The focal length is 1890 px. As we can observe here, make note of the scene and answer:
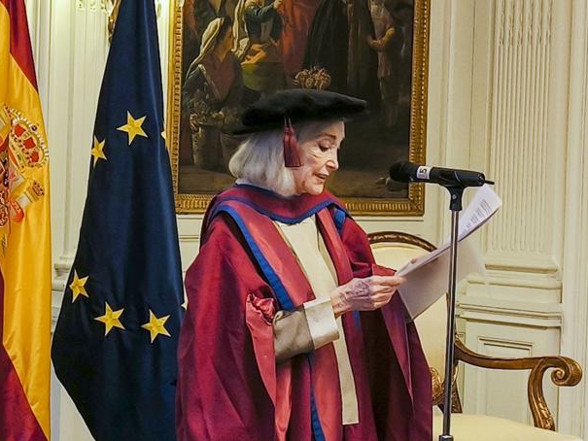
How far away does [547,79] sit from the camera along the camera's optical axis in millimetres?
9262

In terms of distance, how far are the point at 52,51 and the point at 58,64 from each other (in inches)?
2.4

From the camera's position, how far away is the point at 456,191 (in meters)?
5.50

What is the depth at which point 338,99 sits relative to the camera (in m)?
5.86

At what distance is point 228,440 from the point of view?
5.61 meters

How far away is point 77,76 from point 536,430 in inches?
93.1

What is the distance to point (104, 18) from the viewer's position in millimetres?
7732

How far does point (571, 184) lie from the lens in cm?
911

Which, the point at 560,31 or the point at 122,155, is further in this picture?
the point at 560,31

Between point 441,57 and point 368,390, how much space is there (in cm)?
394

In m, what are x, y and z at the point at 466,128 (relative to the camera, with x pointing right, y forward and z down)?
(0.89, 9.82, -0.48)

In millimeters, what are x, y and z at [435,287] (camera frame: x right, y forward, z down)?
(459, 6118, 215)

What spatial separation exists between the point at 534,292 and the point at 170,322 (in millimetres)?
2991

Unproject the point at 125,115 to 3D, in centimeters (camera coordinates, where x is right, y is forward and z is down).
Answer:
(-60, 673, -38)

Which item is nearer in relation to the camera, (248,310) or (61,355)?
(248,310)

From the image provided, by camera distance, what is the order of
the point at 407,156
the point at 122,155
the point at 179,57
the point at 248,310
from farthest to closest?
1. the point at 407,156
2. the point at 179,57
3. the point at 122,155
4. the point at 248,310

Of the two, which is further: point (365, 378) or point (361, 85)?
point (361, 85)

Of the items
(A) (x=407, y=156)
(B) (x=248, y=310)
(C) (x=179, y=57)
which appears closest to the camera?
(B) (x=248, y=310)

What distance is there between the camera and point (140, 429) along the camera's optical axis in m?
6.69

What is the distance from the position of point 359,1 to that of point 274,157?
350 centimetres

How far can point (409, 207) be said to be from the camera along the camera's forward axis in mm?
9667

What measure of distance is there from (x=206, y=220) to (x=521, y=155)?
3691mm

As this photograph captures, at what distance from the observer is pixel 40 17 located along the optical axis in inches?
296
